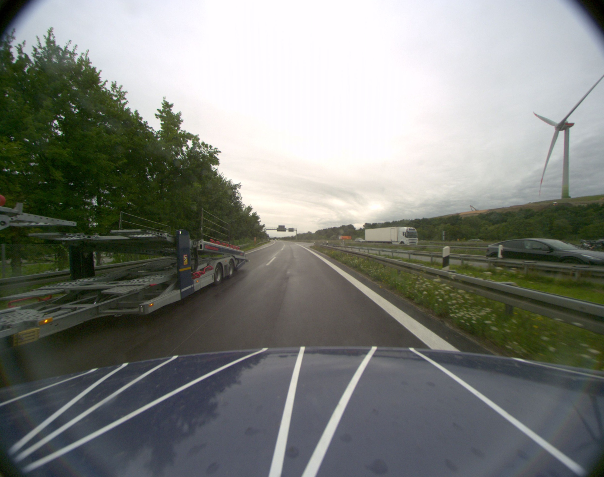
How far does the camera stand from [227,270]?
813 cm

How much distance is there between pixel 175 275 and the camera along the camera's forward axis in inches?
233

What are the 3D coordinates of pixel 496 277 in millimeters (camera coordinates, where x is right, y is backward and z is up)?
(8185, -8961, -1540)

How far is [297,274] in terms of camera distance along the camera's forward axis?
9.99 m

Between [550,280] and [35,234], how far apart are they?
13.7 m

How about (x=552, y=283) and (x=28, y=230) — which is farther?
(x=552, y=283)

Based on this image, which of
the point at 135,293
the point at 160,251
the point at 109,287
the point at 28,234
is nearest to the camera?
the point at 28,234

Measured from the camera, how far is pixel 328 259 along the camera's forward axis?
15.8 metres

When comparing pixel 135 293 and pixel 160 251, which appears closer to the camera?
pixel 135 293

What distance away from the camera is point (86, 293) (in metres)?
4.34

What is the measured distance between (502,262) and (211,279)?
11.9 metres

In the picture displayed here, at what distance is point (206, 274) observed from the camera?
278 inches

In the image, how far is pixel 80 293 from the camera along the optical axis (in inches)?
174

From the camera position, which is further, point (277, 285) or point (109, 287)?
point (277, 285)

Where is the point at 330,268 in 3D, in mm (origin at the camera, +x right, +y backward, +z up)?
(1456, -11419, -1490)

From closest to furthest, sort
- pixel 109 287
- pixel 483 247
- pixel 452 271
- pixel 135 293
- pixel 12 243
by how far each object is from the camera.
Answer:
pixel 12 243 < pixel 135 293 < pixel 109 287 < pixel 452 271 < pixel 483 247

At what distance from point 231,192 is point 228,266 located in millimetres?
26378

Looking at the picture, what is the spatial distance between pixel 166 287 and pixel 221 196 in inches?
936

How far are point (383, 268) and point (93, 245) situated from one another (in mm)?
8448

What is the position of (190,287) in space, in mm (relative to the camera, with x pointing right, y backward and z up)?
(-2913, -5510, -1224)

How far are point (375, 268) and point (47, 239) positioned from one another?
898cm

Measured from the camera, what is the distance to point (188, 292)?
5.33 m

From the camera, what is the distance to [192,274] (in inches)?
221
